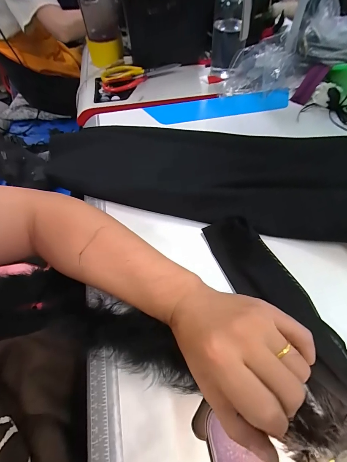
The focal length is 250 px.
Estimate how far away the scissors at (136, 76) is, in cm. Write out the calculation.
Edges: (101, 83), (181, 65)
Real size across the view: about 19.7 cm
Size in the image = sqrt((181 - 101)^2 + (83 - 65)^2) = 82 px
Depth = focal length * real size / size in the image = 250 * 19.7 / 82 = 60.1 cm
